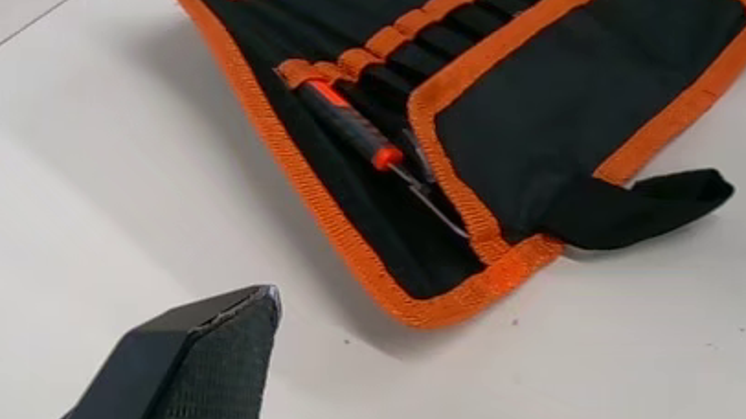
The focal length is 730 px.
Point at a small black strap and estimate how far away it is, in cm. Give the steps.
Location: (598, 214)
Edges: (545, 216), (721, 205)
Size in the image = sqrt((721 - 545)**2 + (216 - 205)**2) = 176 px
Actual size ~ 5.2 cm
Depth = focal length * actual size / size in the image = 730 * 5.2 / 176 = 21.6 cm
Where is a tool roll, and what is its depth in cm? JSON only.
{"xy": [458, 72], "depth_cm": 24.6}
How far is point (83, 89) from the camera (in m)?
0.272
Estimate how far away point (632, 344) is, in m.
0.200
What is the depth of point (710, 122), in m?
0.249
